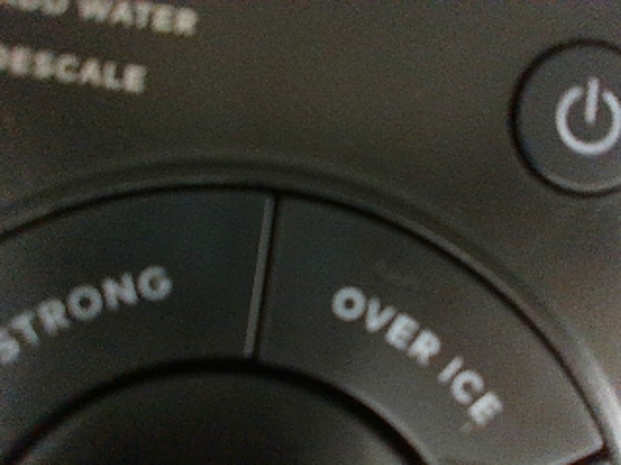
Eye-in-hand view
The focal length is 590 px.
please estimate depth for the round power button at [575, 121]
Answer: 4.7 cm
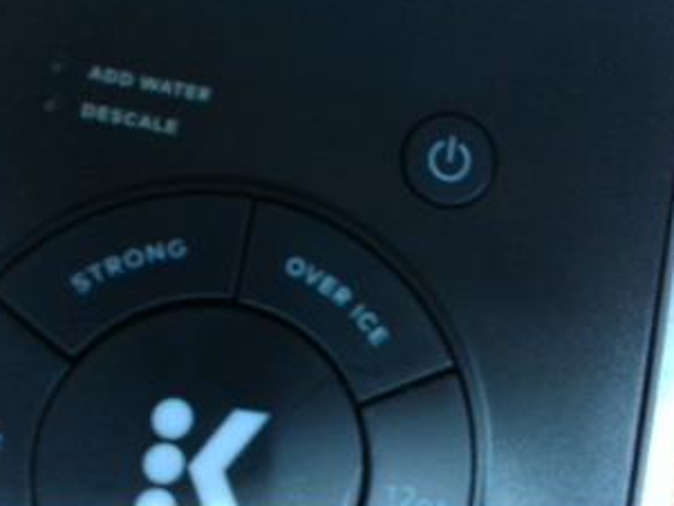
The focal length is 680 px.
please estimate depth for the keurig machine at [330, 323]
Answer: 8.4 cm
